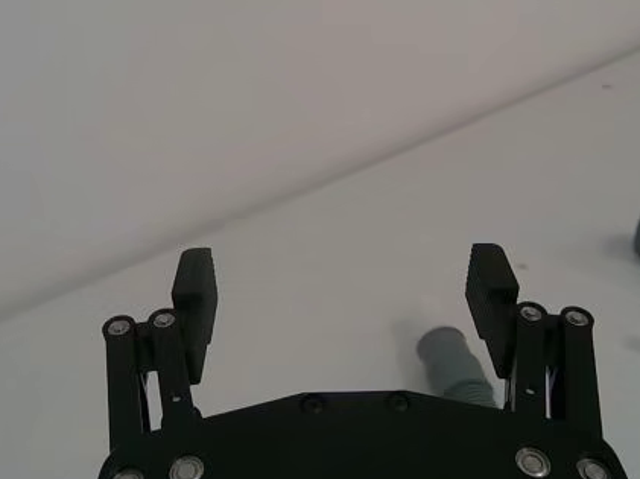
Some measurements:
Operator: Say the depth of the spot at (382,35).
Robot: Somewhere near 40.6 cm.
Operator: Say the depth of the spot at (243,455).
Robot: Somewhere near 10.0 cm.
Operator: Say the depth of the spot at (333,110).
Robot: Somewhere near 41.3 cm.
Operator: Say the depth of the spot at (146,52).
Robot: Somewhere near 30.9 cm.
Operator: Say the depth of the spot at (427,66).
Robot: Somewhere near 44.9 cm.
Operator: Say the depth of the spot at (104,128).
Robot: Somewhere near 31.6 cm.
